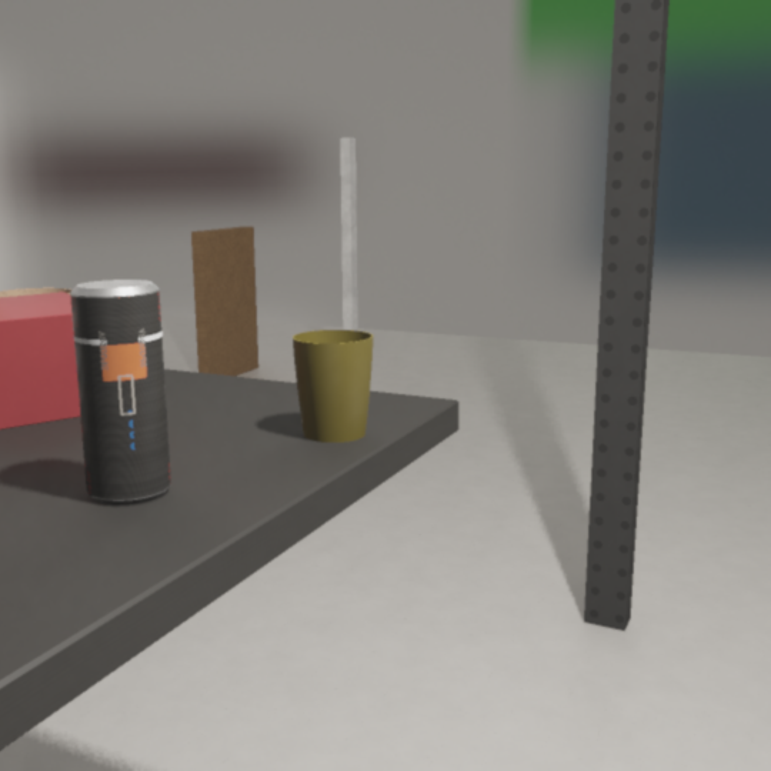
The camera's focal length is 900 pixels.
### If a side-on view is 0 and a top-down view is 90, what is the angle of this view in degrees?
about 13°

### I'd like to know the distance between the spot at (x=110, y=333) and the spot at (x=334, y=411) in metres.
about 0.200 m

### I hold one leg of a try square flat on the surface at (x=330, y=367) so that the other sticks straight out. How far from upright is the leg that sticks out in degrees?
about 86°

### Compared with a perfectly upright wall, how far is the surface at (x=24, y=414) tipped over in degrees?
about 0°

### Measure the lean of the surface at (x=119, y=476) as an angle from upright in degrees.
about 0°

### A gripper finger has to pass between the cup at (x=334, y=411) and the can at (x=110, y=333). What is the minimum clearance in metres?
about 0.126 m

